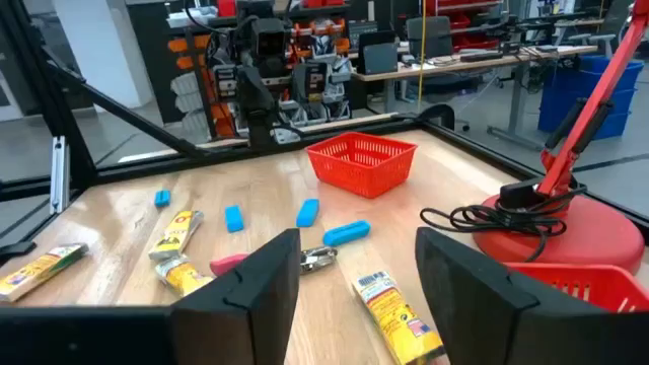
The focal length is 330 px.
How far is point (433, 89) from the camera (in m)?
3.20
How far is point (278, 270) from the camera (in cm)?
7.6
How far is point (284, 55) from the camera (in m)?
0.53
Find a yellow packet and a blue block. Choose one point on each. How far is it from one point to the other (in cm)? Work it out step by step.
Yellow packet: pixel (169, 246), depth ≈ 39.3 cm
Blue block: pixel (355, 231), depth ≈ 38.7 cm
Gap in the image plane ≈ 22.2 cm
Depth gap = 39.3 − 38.7 = 0.6 cm
Distance = √(gap in the image plane² + depth gap²) = √(22.2² + 0.6²) = 22.2 cm
